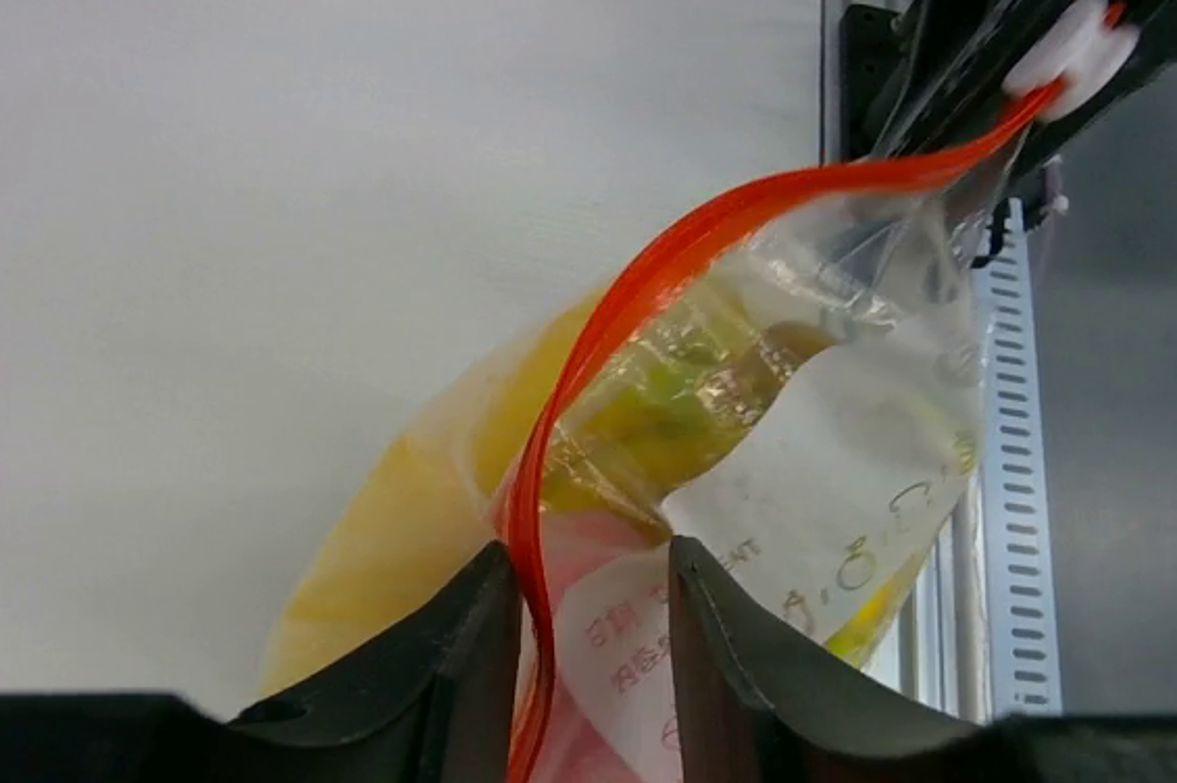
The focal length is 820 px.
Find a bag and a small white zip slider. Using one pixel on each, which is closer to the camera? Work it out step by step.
Bag: at (765, 396), depth ≈ 15.6 cm
Small white zip slider: at (1084, 48), depth ≈ 12.2 cm
Compare the depths: 12.2 < 15.6
Closer: small white zip slider
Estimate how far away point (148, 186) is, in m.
0.399
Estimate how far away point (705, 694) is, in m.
0.092
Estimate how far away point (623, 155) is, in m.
0.456
